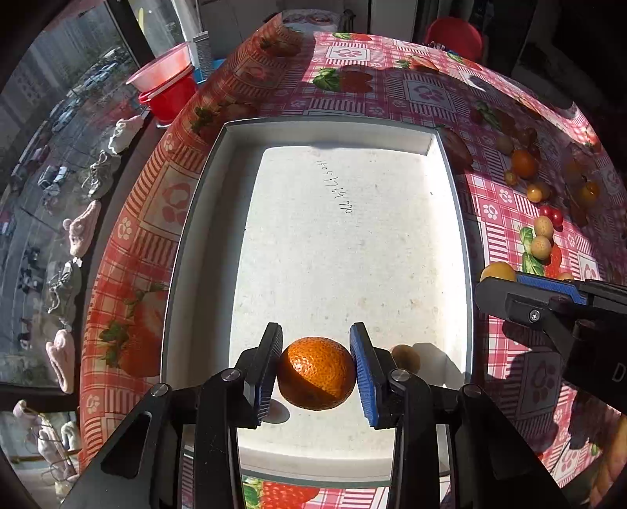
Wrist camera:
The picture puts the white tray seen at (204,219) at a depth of 18.4 cm.
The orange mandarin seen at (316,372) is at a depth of 9.2 cm.
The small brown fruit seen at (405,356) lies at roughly 15.3 cm from the camera.
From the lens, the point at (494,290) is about 9.4 cm away.
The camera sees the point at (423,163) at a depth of 21.2 cm.
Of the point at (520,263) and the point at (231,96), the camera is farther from the point at (231,96).
